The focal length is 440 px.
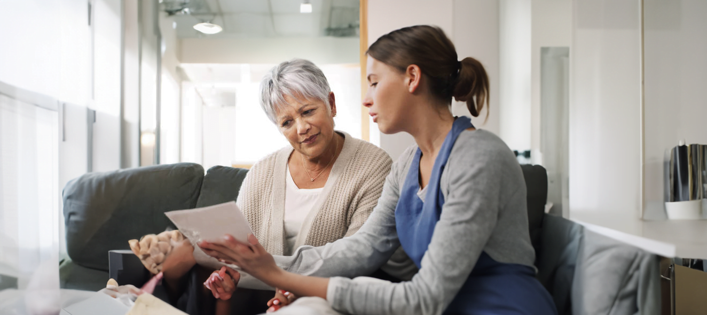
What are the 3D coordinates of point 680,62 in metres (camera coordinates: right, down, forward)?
(1.01, -0.29, 1.37)

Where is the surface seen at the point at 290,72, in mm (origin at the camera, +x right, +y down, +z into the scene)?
(-187, -251, 1312)

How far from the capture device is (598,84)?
1.28 m

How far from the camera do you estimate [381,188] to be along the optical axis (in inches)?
50.6

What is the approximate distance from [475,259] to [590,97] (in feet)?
2.56

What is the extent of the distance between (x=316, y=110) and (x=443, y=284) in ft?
2.31

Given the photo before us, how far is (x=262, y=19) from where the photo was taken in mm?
1922

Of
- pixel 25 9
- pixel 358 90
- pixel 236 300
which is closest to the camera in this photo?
pixel 236 300

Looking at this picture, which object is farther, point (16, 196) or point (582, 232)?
point (16, 196)

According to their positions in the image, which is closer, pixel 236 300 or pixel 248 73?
pixel 236 300

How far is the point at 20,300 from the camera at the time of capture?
133 cm

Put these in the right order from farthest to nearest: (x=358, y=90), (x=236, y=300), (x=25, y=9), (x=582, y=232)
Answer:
(x=358, y=90), (x=25, y=9), (x=236, y=300), (x=582, y=232)

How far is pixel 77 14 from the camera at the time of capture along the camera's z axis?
5.49 feet

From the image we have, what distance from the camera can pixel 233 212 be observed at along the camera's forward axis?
2.78 ft

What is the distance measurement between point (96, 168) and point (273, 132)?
0.74m

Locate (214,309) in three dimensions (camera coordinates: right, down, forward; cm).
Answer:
(-36, 40, 115)

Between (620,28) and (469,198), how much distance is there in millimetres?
910

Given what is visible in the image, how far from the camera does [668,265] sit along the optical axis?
827mm

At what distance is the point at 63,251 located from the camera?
1530 millimetres

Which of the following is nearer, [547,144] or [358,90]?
[547,144]

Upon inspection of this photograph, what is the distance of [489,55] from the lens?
4.90 feet

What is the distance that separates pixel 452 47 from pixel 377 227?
45 cm

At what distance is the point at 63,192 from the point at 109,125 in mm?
416
